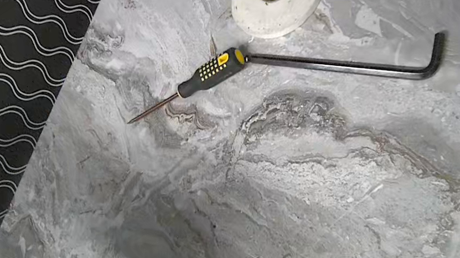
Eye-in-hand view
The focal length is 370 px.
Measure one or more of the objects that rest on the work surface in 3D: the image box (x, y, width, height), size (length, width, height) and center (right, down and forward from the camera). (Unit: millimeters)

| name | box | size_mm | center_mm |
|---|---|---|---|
| yellow black screwdriver | [127, 48, 120, 76] | [156, 24, 28] | [-46, -45, 451] |

